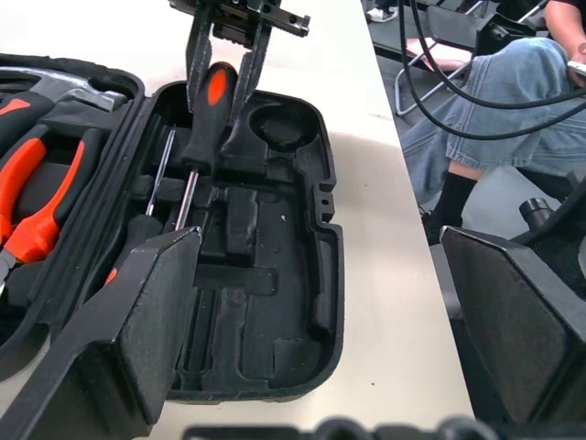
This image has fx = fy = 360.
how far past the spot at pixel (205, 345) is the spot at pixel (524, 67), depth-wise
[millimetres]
Roughly 669 mm farther from the camera.
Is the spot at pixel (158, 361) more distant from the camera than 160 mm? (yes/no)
No
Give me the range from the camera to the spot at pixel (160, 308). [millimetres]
Looks like 73 mm.
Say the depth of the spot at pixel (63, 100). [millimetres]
Depth: 264 mm.
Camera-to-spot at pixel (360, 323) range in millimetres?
About 221 mm from the camera.
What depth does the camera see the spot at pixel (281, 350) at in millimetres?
It's about 190 mm away.
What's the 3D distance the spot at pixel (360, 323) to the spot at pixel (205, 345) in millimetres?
It's about 94 mm.
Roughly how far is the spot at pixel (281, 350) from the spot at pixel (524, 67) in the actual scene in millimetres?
Close to 967 mm.
